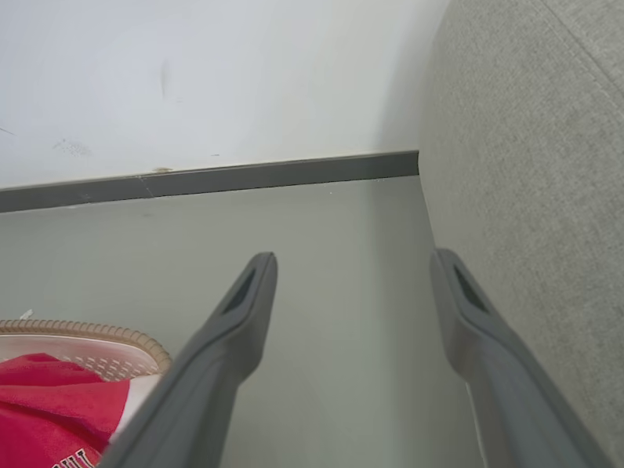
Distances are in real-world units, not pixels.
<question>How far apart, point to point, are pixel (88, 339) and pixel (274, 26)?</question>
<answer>0.329 metres.</answer>
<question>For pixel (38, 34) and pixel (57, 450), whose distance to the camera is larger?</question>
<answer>Pixel (38, 34).</answer>
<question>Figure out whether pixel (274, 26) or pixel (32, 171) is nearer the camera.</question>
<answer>Pixel (274, 26).</answer>
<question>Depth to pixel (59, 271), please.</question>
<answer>0.536 metres.</answer>
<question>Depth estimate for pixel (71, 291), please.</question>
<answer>0.513 metres.</answer>
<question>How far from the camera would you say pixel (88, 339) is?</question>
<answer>0.302 metres.</answer>
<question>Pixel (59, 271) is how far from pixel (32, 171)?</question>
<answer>0.153 metres.</answer>
